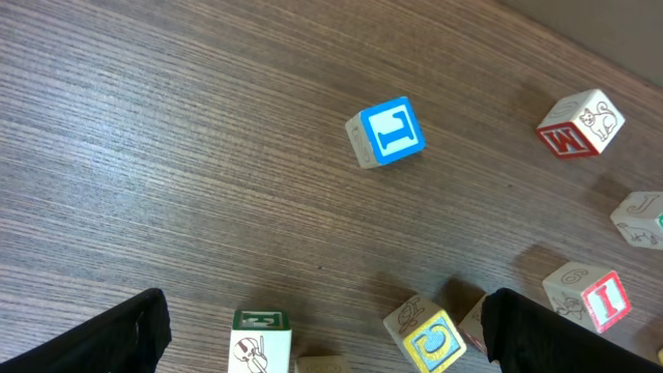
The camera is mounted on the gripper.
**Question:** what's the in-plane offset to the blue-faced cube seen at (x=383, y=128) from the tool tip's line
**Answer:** Right by 1.1 inches, up by 0.8 inches

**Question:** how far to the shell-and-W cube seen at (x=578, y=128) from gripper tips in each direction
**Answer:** Right by 6.1 inches, up by 0.5 inches, forward by 5.2 inches

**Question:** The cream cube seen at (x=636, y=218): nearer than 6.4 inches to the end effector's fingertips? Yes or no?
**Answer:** No

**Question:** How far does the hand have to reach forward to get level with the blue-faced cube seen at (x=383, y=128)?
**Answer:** 4.1 inches

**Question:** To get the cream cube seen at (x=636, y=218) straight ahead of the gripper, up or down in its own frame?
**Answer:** Down

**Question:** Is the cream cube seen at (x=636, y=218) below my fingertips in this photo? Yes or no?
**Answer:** No

